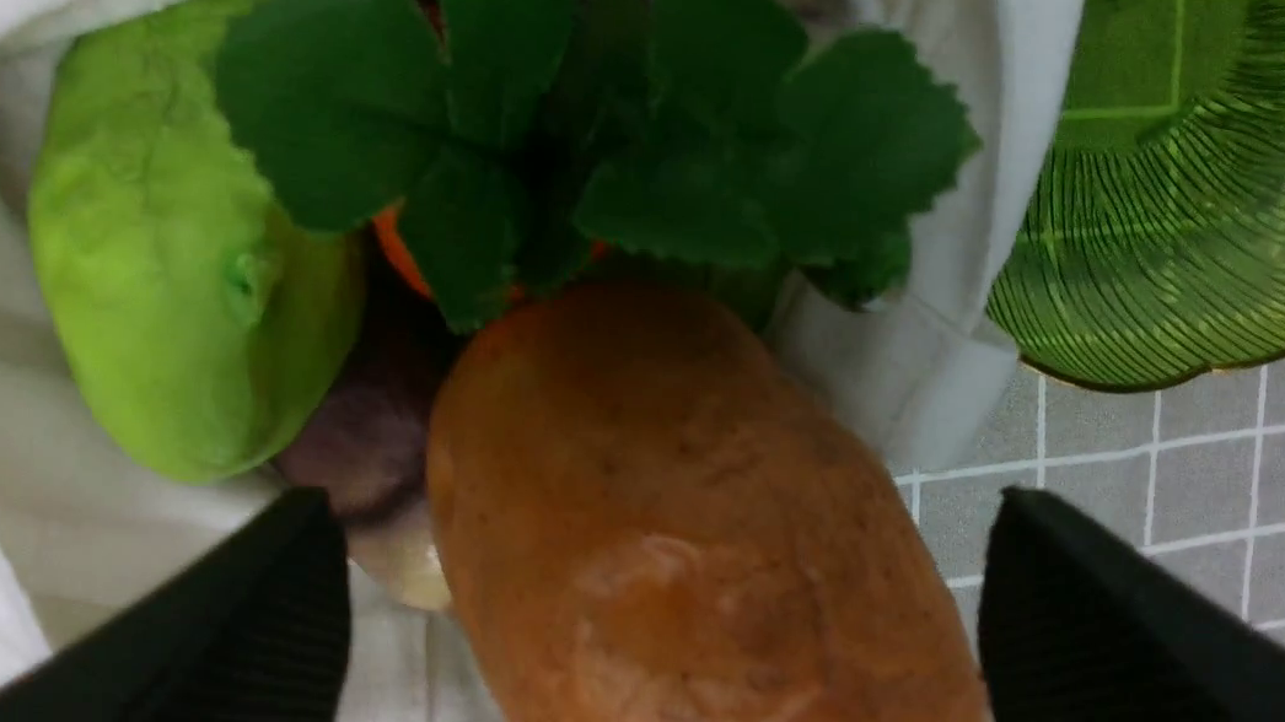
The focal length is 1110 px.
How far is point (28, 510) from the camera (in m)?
0.146
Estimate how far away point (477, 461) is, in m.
0.140
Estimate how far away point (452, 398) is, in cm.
15.2
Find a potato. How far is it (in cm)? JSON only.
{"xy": [694, 578], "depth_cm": 11.6}
